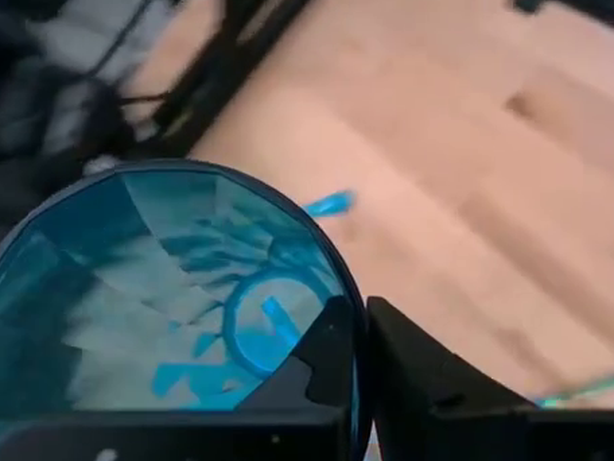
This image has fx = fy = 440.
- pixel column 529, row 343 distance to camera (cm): 30.8
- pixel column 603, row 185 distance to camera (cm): 30.3
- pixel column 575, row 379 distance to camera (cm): 29.0
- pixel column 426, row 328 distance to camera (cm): 34.6
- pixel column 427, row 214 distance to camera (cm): 36.3
